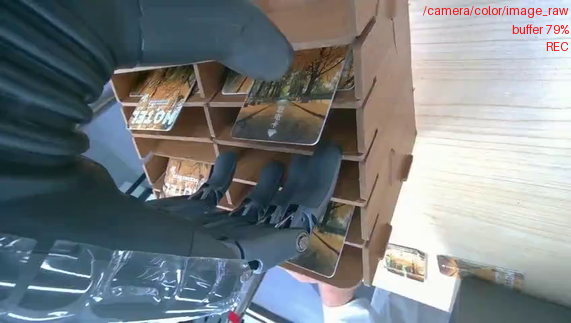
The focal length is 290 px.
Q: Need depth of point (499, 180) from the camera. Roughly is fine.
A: 234 millimetres.
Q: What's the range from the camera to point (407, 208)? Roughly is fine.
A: 320 millimetres.
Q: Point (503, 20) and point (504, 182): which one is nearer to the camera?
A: Point (503, 20).
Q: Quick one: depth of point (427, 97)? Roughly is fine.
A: 209 millimetres.
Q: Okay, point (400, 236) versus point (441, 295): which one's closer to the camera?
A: Point (400, 236).
